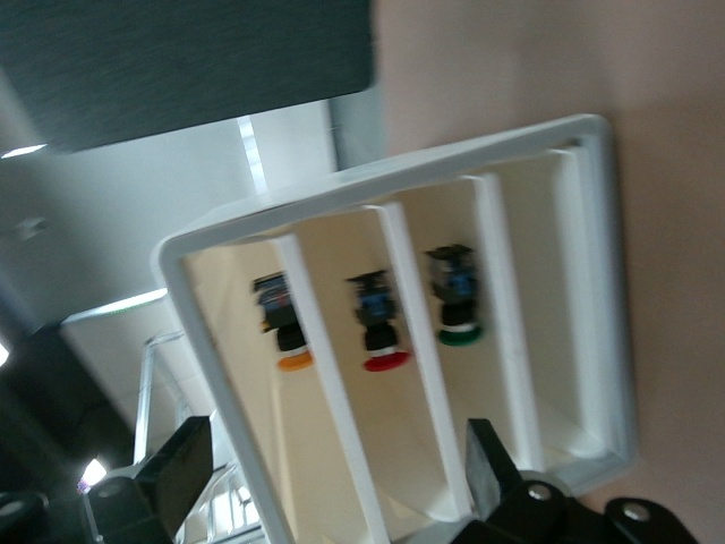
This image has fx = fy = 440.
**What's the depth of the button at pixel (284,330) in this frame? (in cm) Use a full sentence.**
The distance between the lens and the button at pixel (284,330) is 35 centimeters.

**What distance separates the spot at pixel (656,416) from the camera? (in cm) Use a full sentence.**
The estimated depth of the spot at pixel (656,416) from the camera is 33 centimeters.

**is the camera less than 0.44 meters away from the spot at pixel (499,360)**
Yes

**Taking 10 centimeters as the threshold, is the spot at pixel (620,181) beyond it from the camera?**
Yes

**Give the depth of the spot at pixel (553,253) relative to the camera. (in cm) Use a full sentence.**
The spot at pixel (553,253) sits 34 centimeters from the camera.

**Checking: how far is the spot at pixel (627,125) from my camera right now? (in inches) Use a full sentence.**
From the lens, the spot at pixel (627,125) is about 11 inches away.

